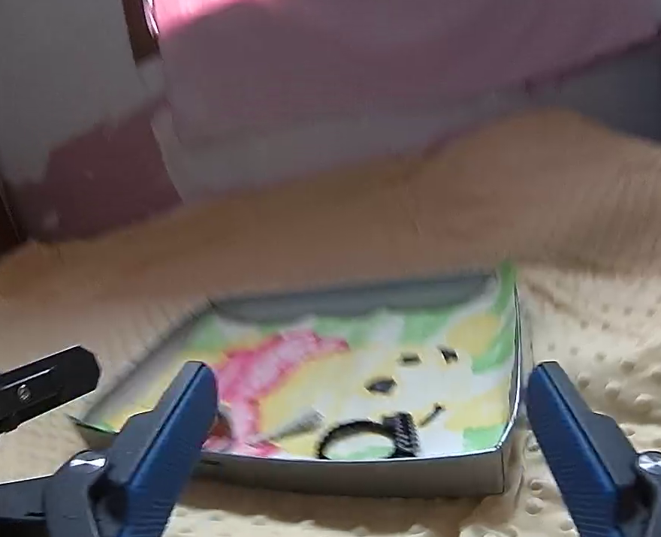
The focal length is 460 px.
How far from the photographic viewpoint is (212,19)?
1.117 metres

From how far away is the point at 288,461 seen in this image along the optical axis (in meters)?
0.248

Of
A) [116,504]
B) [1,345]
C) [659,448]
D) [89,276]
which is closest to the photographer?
[116,504]

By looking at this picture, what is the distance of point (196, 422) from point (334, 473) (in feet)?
0.532

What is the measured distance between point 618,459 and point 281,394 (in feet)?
1.076

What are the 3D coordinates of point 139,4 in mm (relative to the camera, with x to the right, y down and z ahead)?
(-598, -783, 1147)

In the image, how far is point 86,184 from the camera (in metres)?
1.451

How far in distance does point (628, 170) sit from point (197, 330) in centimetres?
59.7

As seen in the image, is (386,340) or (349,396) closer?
(349,396)

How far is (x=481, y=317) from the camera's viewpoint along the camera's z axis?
391 millimetres

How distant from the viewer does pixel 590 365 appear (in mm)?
262

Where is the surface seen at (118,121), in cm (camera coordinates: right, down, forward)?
(-69.2, -46.1, 132.2)

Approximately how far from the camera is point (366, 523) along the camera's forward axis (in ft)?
0.731

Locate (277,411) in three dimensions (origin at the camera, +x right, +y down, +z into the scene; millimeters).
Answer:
(-43, 114, 354)

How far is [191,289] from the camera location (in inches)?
28.38

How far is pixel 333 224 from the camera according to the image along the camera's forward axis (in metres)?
0.949

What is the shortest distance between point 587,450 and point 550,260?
46.7 centimetres

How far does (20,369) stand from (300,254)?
0.703m

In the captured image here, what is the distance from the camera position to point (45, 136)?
4.628ft

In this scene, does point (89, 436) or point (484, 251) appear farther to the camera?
point (484, 251)

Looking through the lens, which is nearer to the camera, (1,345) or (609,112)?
(1,345)

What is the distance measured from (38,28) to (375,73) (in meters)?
1.234

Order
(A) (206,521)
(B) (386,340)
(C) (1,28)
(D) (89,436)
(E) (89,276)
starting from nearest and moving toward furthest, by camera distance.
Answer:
(A) (206,521) → (D) (89,436) → (B) (386,340) → (E) (89,276) → (C) (1,28)
